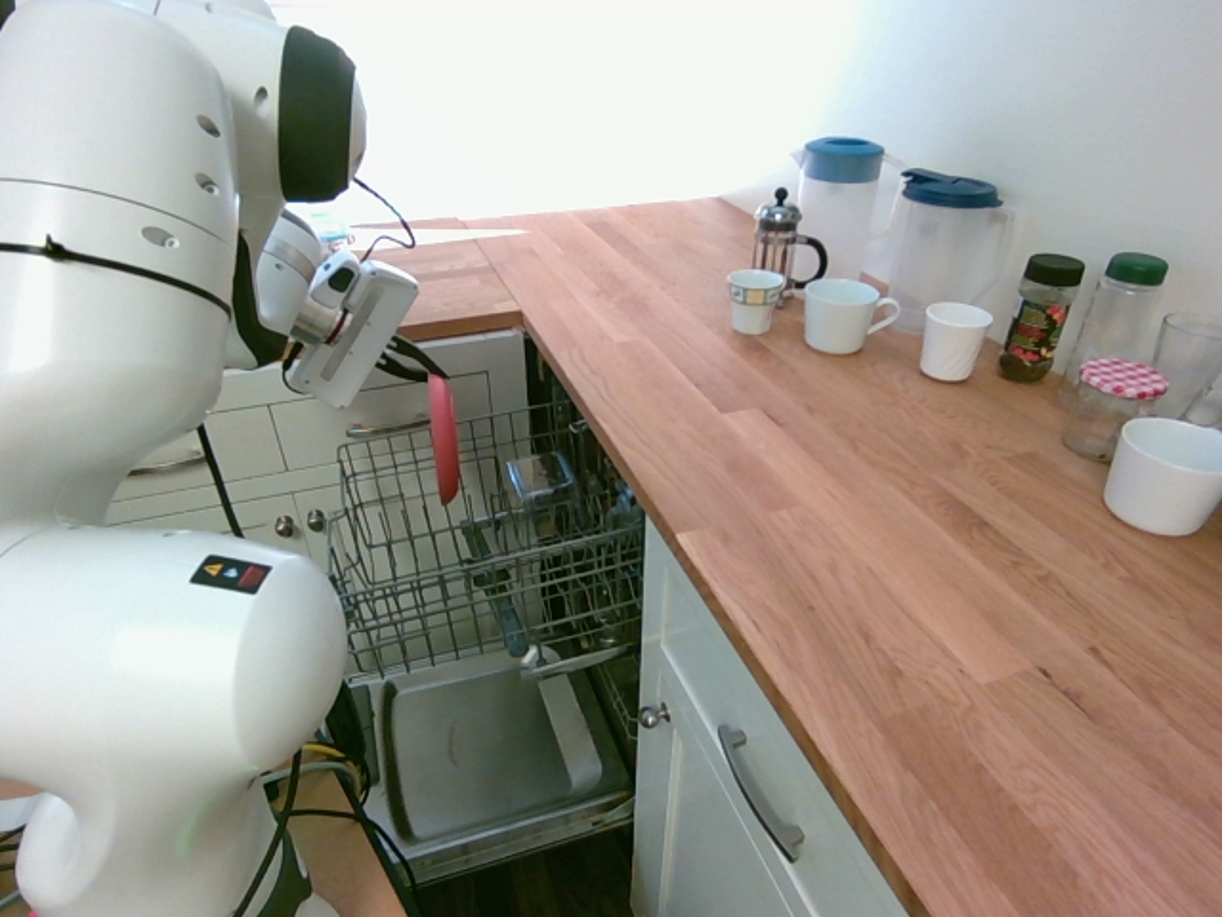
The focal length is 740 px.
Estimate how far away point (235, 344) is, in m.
0.76
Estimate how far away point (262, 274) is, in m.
0.78
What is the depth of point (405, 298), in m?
0.96
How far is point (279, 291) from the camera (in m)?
0.79
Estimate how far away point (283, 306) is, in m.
0.80
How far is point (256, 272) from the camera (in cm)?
77.6
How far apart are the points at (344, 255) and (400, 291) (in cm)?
7.8
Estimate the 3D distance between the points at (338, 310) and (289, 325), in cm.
12.9
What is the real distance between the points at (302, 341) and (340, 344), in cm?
4.8
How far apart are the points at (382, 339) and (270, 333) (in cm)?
20.5
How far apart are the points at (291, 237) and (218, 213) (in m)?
0.19
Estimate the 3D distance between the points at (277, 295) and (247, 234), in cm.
14.8
